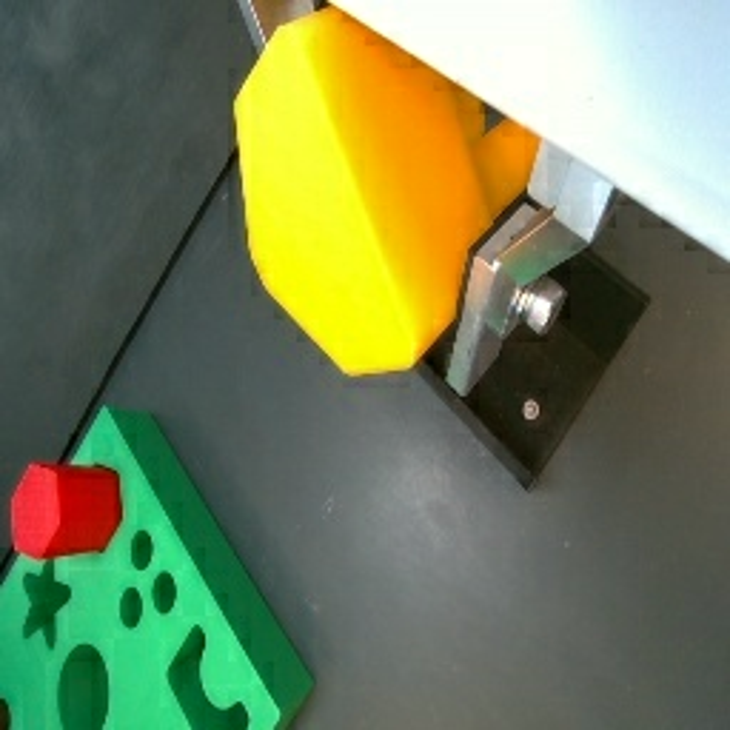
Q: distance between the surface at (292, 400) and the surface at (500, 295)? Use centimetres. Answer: ~26.5 centimetres
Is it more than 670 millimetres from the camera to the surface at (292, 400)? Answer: no
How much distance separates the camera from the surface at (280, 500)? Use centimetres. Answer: The surface at (280, 500) sits about 35.0 centimetres away.
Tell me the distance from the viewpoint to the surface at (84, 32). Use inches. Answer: That's 13.7 inches.
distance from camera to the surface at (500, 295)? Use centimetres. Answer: 11.0 centimetres or so.
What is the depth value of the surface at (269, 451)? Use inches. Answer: Somewhere near 14.1 inches.
